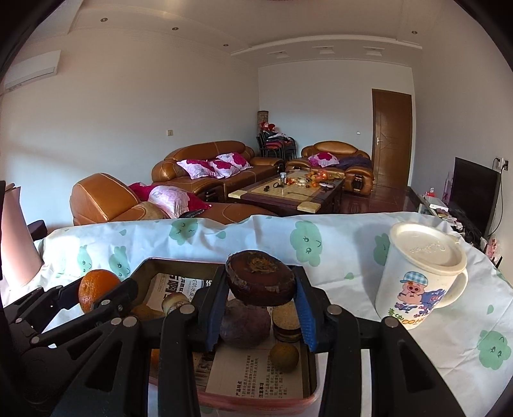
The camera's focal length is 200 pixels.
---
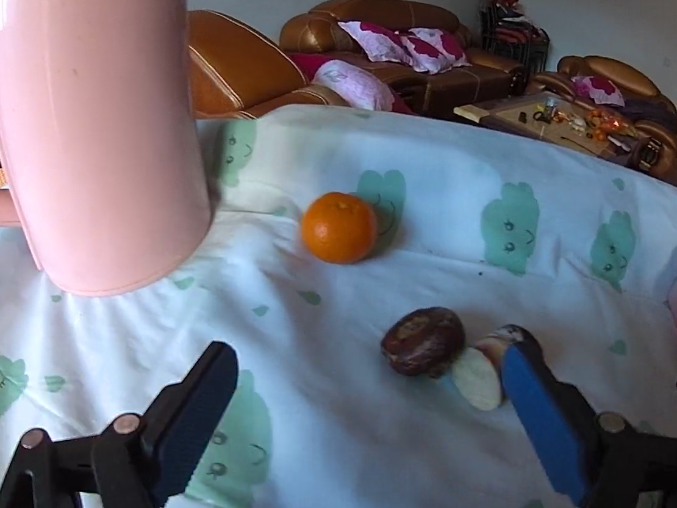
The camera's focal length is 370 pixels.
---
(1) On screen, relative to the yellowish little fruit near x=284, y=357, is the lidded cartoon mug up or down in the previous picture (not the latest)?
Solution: Up.
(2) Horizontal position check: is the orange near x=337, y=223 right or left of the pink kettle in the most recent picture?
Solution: Right.
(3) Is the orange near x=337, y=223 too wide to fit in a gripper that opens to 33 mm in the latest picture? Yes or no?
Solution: Yes.
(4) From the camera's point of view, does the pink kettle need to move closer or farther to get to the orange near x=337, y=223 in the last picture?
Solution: Farther.
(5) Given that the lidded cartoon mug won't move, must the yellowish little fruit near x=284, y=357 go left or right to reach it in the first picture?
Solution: Right.
